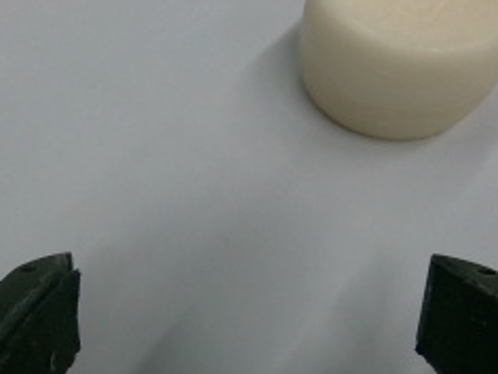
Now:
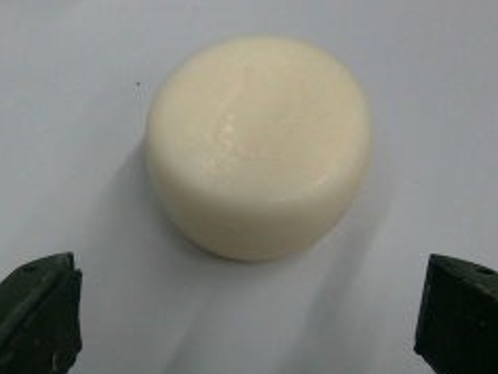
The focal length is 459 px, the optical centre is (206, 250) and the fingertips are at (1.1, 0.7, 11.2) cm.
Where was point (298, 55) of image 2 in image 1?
out of view
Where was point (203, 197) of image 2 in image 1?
[359, 40]
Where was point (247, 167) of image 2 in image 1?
[409, 24]
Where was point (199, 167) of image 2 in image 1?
[363, 18]
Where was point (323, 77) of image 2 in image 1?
out of view
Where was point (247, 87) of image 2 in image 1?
out of view
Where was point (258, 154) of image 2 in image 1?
[421, 15]
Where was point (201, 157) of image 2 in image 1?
[366, 11]
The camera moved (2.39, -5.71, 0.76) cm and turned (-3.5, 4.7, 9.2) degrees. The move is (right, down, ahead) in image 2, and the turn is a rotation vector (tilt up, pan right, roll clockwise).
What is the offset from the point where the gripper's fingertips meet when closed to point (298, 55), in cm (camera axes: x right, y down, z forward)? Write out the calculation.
Same point in image 1: out of view, so can't triangulate
Estimated depth ≈ 13.3 cm
Right of the camera = (x − centre x) × depth ÷ focal length = (298 − 206) × 13.3 ÷ 459 = 2.7 cm
Down from the camera = (y − centre y) × depth ÷ focal length = (55 − 250) × 13.3 ÷ 459 = -5.7 cm
Offset = (right, down, depth) − fingertips = (2.7, -5.7, 13.3) − (1.1, 0.7, 11.2) = (1.6, -6.4, 2.1) cm
If I closed now, would that point be between the fingertips? no
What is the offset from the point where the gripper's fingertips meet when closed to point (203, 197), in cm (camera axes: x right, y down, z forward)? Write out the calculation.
Same point in image 1: (359, 40)
Lens distortion: small
Corrected for the turn = (359, 40) rotated by (3.5, -4.7, -9.2) degrees = (285, -9)
Parallax in y = -9 − 197 = -206 px
Pixels from centre = -9 − 250 = -259 px
Depth = (focal length × move down − pixels from centre × move ahead) ÷ parallax = (459 × (-5.71) − (-259) × 0.76) ÷ (-206) = (-2620.89 − (-196.84)) ÷ (-206) = -2424.05 ÷ (-206) = 11.8 cm
Right of the camera = (x − centre x) × depth ÷ focal length = (203 − 206) × 11.8 ÷ 459 = -0.1 cm
Down from the camera = (y − centre y) × depth ÷ focal length = (197 − 250) × 11.8 ÷ 459 = -1.4 cm
Offset = (right, down, depth) − fingertips = (-0.1, -1.4, 11.8) − (1.1, 0.7, 11.2) = (-1.2, -2.1, 0.6) cm
If I closed now, would that point be between the fingertips? maybe
